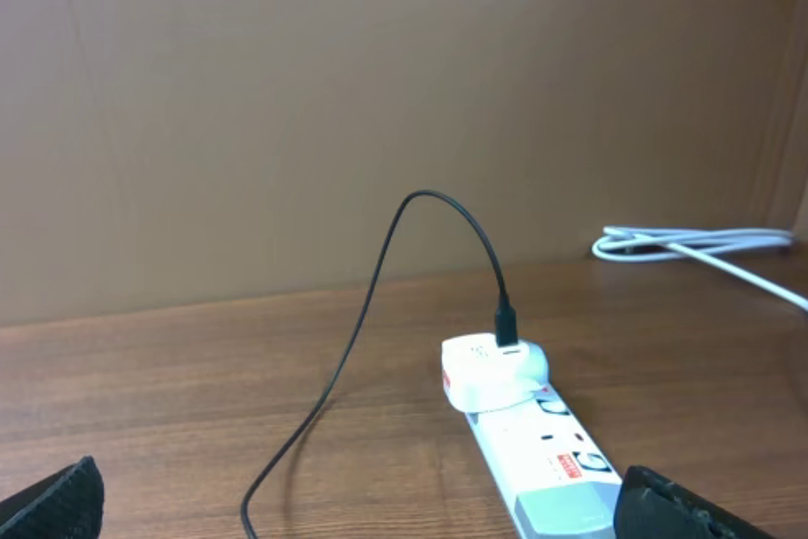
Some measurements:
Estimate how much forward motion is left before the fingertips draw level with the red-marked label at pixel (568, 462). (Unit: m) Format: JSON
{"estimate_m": 0.171}
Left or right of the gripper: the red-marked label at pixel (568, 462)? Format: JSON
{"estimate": "right"}
